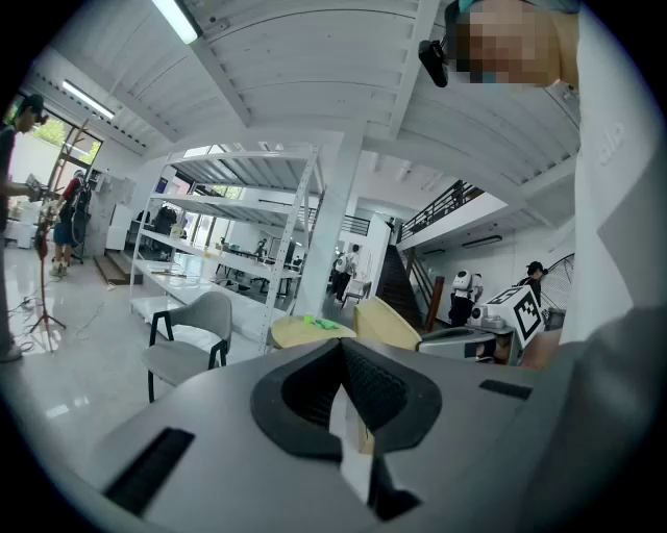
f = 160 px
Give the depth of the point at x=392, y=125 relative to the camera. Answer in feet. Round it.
It's 4 ft away.
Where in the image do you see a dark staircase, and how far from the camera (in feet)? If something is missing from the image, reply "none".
x=402, y=287, 15 ft
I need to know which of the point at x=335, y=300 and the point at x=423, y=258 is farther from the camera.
The point at x=423, y=258 is further.
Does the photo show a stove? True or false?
false
